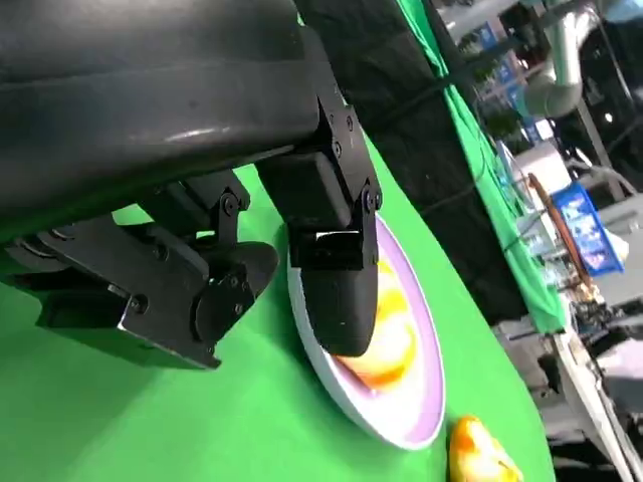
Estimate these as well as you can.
Of point x=265, y=95 and point x=599, y=45, nearest the camera position is point x=265, y=95.
The estimated depth of point x=167, y=321 from the camera is 8.8 cm.
From the look of it, point x=385, y=146 is 88.7 cm from the camera.
Point x=102, y=270 sits 7.5 cm from the camera.
Point x=443, y=311 lies at roughly 48.6 cm from the camera.
The depth of point x=184, y=430 is 15.2 cm.
Going straight from point x=167, y=321 to point x=184, y=430 covers 8.7 cm.
